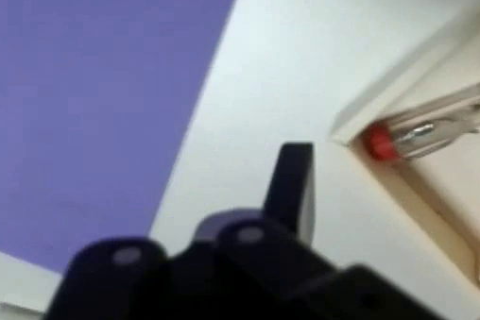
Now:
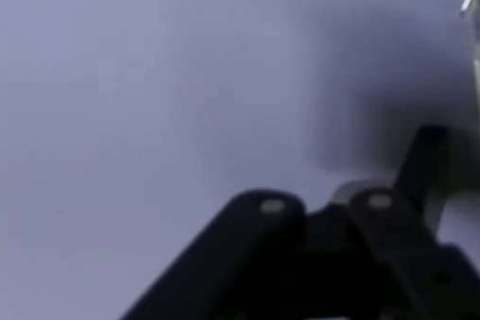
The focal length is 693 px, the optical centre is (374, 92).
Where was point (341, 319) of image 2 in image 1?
on the gripper
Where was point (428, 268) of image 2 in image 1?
on the gripper
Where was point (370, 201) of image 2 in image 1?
on the gripper
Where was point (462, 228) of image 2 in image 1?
on the gripper
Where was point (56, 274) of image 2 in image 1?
out of view
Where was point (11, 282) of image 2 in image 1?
out of view
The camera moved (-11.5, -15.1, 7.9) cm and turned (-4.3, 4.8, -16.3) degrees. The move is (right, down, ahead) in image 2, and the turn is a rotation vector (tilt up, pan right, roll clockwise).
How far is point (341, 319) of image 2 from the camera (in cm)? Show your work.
Match in image 1: it moves with the camera, so can't triangulate
Estimated depth: about 12.4 cm
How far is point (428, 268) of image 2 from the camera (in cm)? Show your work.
Match in image 1: it moves with the camera, so can't triangulate
Estimated depth: about 10.0 cm
